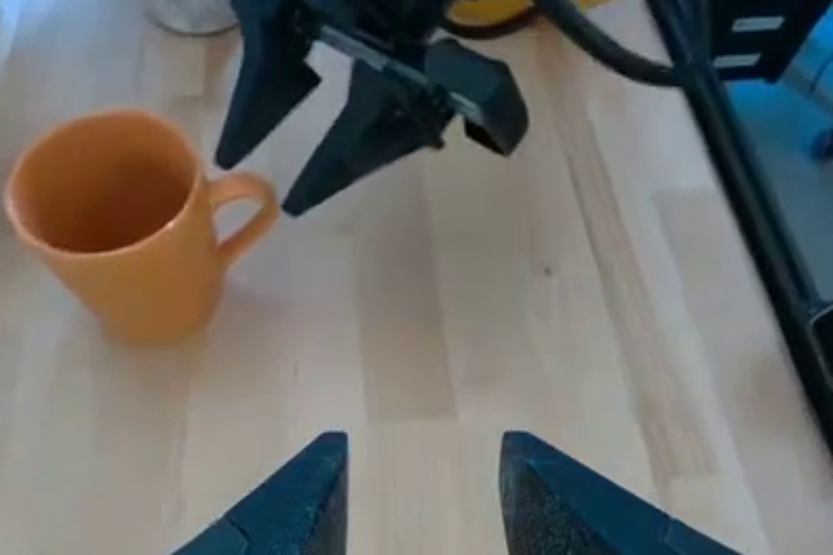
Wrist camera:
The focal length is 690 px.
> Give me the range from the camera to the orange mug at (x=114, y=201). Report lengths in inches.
About 14.2 inches from the camera.
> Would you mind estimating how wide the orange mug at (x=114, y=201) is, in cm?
About 11.0 centimeters across.
